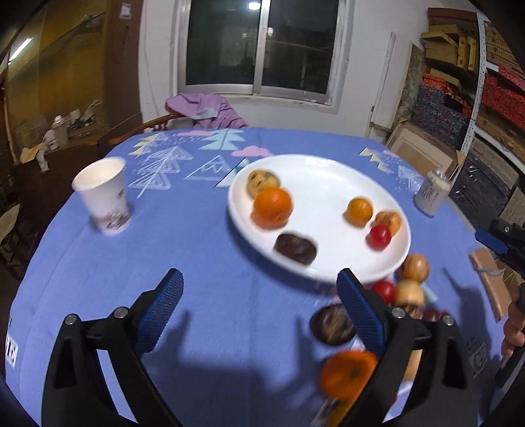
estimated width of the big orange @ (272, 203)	4.4 centimeters.
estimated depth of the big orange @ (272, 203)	21.6 centimeters.
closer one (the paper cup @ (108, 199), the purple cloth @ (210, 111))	The paper cup.
